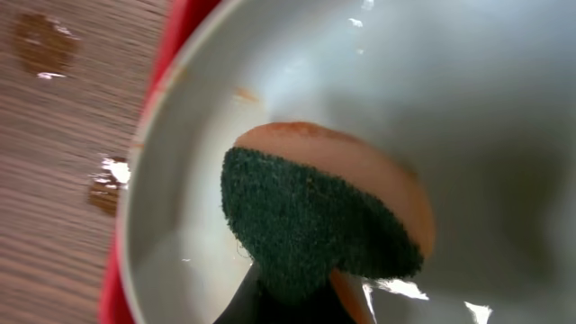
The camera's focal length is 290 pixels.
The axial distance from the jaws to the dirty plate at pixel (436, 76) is 1cm.
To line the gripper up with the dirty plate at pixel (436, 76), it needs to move 4cm to the right.
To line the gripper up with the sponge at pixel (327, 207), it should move 1cm to the right and 3cm up.
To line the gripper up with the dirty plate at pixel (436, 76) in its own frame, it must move 6cm up.
